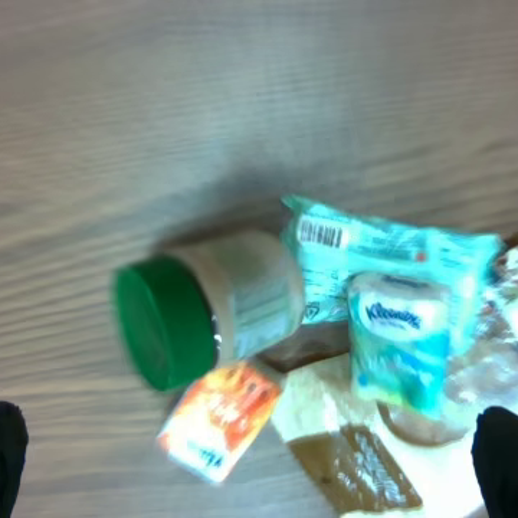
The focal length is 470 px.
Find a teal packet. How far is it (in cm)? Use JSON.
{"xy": [397, 304], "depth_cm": 22.7}
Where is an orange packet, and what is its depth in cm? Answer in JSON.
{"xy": [222, 412], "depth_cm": 28.0}
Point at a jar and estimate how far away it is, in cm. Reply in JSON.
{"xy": [209, 297], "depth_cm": 20.8}
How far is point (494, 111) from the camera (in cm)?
27.3
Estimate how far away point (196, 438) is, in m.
0.284
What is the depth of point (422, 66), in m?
0.270
